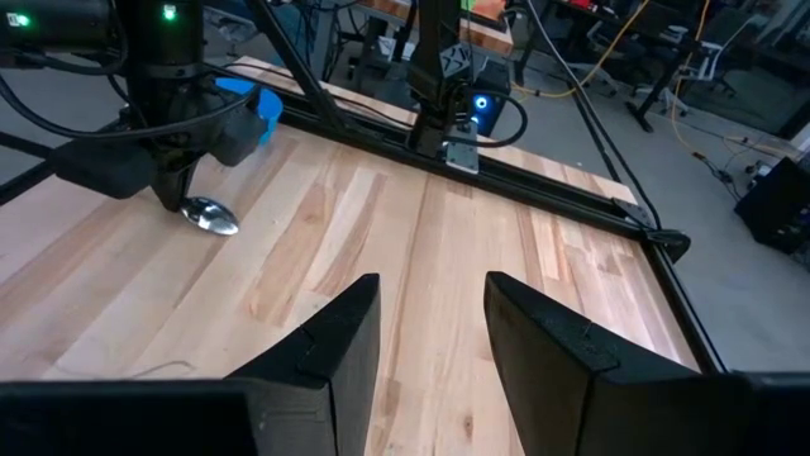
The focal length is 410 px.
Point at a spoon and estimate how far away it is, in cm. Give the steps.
Pixel: (208, 217)
Endpoints: (180, 203), (238, 226)
Span in pixels = √((238 - 180)² + (226 - 203)²) = 62 px
Physical span ≈ 6.0 cm
Distance = focal length × physical span / span in pixels = 410 × 6.0 / 62 = 39.7 cm
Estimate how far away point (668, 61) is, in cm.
412.6
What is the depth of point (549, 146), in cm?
307.7
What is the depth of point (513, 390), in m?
0.088
